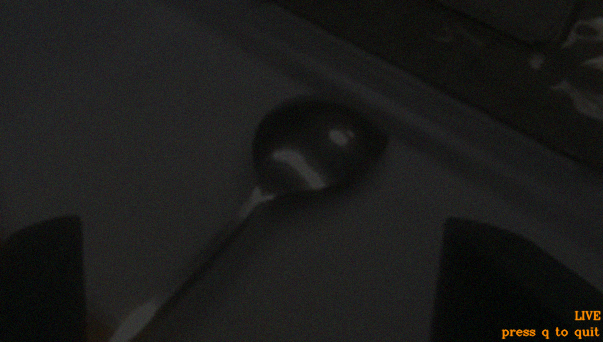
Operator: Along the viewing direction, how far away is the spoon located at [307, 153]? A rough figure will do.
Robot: The camera is separated from the spoon located at [307, 153] by 20 cm.
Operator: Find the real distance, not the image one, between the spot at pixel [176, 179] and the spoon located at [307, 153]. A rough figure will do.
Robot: The 3D distance between the spot at pixel [176, 179] and the spoon located at [307, 153] comes to 4 cm.
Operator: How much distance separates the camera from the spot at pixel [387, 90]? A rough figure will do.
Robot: The estimated depth of the spot at pixel [387, 90] from the camera is 22 cm.
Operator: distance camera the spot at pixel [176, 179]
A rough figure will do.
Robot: Along the camera's viewing axis, the spot at pixel [176, 179] is 20 cm out.
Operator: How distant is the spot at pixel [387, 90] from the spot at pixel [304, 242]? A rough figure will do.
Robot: The 3D distance between the spot at pixel [304, 242] and the spot at pixel [387, 90] comes to 7 cm.
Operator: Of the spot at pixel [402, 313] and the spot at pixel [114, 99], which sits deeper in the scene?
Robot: For the spot at pixel [402, 313] versus the spot at pixel [114, 99], the deeper object is the spot at pixel [114, 99].
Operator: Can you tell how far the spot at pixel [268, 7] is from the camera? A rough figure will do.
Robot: The image puts the spot at pixel [268, 7] at a depth of 25 cm.
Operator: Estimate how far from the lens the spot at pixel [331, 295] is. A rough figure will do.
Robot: In this image, the depth of the spot at pixel [331, 295] is roughly 17 cm.
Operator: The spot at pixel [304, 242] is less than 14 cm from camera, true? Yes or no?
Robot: no
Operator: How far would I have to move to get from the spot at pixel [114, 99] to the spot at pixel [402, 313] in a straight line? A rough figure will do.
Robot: The straight-line distance between the spot at pixel [114, 99] and the spot at pixel [402, 313] is 12 cm.
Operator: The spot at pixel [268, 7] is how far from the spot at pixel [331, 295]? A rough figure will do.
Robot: The straight-line distance between the spot at pixel [331, 295] and the spot at pixel [268, 7] is 12 cm.
